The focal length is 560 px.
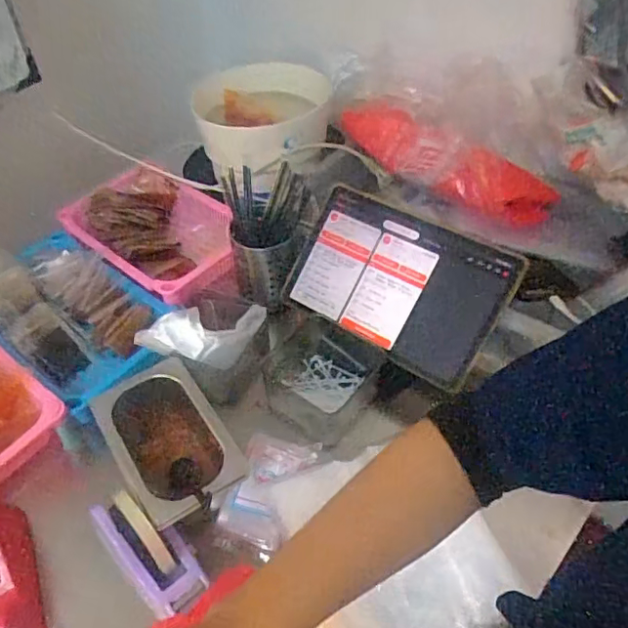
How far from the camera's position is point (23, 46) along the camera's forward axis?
27.37 inches

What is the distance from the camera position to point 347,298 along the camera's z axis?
2.275 ft

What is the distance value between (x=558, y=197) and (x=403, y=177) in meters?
0.20

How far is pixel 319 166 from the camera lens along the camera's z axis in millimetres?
878

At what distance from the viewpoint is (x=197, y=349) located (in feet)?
2.10

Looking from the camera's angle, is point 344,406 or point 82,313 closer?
point 344,406

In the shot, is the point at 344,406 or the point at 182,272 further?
the point at 182,272

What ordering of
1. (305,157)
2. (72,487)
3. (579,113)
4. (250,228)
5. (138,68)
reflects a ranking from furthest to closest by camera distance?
(138,68), (305,157), (250,228), (579,113), (72,487)

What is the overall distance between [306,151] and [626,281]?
0.46 meters

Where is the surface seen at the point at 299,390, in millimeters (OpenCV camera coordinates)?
(-19, 94, 684)

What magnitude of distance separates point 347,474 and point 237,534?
0.13 m

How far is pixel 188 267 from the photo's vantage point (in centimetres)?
80.3

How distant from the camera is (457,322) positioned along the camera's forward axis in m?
0.65

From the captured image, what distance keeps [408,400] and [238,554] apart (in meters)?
0.26

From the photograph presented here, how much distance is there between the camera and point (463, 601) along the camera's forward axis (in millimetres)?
525

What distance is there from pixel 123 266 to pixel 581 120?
2.024 feet

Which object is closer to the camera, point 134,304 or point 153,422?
point 153,422

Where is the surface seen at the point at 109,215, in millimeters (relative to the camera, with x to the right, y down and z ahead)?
(-315, -151, 849)

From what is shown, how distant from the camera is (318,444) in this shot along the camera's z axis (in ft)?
2.10

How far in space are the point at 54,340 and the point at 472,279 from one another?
0.52 meters

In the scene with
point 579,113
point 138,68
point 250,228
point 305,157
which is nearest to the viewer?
point 579,113

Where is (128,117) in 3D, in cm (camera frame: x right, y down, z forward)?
(-36.6, -38.4, 109.7)

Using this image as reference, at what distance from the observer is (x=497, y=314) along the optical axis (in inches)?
25.07
